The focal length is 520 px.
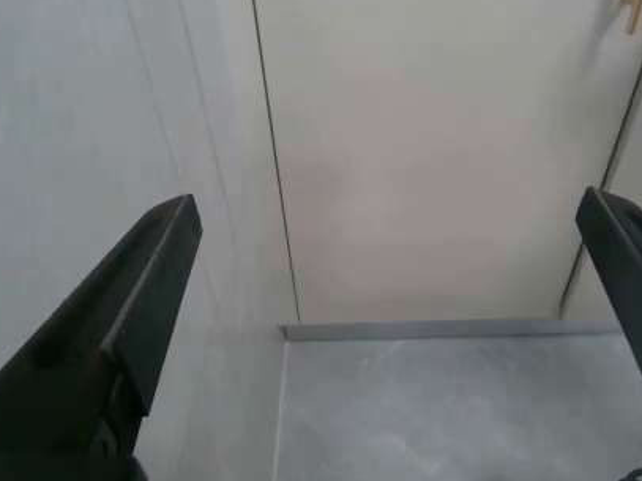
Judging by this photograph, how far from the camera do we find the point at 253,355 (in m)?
0.617

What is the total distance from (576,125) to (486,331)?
0.444 meters

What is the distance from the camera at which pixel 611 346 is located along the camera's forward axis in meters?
0.889

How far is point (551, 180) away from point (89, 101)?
54.8cm

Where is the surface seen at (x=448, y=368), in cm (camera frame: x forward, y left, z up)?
(86.5, -21.8, -21.7)

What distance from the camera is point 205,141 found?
435 millimetres

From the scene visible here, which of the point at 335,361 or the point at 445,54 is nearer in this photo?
the point at 445,54

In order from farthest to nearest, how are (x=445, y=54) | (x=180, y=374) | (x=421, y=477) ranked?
(x=421, y=477) > (x=445, y=54) > (x=180, y=374)

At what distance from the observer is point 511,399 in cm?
81.9

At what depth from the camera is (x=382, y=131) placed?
58.1cm

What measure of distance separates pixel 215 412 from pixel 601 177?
0.525 metres

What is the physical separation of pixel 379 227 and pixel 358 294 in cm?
13.3

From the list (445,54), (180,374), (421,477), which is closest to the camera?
(180,374)

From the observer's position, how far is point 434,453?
0.765 meters

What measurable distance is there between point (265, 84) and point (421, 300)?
0.409 meters

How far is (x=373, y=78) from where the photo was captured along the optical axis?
0.539m

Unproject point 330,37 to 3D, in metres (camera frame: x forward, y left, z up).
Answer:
(0.510, -0.010, 0.203)

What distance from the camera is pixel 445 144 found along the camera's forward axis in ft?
1.940

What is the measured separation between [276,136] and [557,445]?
24.41 inches

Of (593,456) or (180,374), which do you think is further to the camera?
(593,456)

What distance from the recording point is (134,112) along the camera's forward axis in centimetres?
29.9

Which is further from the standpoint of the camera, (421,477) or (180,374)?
(421,477)

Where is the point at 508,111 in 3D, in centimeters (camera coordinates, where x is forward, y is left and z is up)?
(56.2, -21.0, 14.5)
